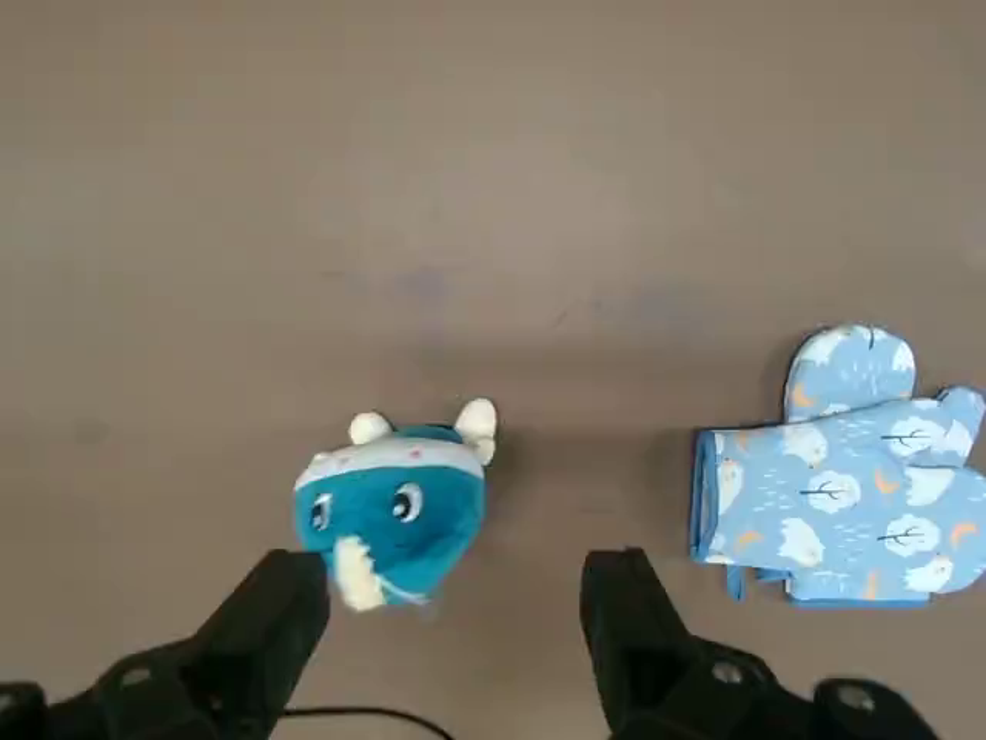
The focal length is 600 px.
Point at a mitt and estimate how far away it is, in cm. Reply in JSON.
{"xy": [848, 470], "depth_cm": 51.7}
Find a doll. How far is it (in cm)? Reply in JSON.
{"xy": [395, 501], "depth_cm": 38.8}
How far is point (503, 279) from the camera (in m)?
0.534
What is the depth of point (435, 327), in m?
0.544
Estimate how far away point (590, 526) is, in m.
0.569
